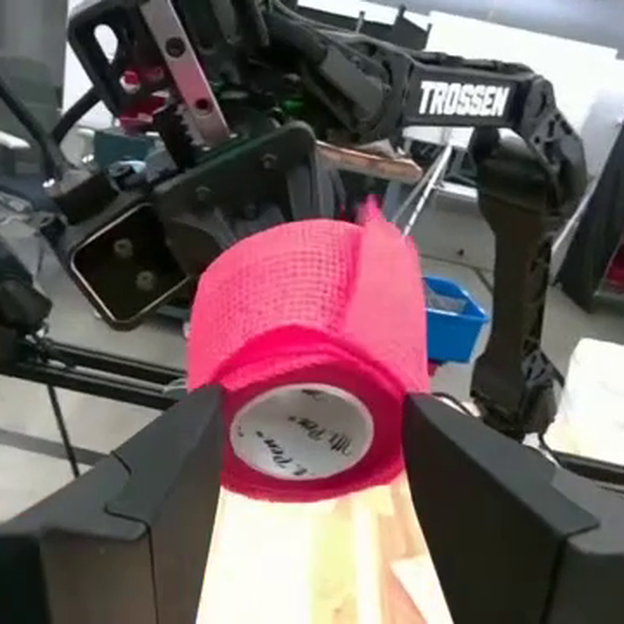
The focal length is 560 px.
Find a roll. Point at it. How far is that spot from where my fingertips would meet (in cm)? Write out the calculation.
Where the fingertips would meet: at (318, 410), depth ≈ 10.9 cm
Roll: at (309, 319), depth ≈ 10.5 cm
Forward = object depth - fingertip depth = 10.5 - 10.9 = -0.4 cm
Right of the fingertips ≈ -0.2 cm
Down from the fingertips ≈ -1.8 cm
Total distance = √(forward² + right² + down²) = √((-0.4)² + (-0.2)² + (-1.8)²) = 1.9 cm
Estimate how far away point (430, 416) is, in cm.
9.1
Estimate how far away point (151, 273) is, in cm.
23.4
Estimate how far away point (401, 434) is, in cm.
11.2
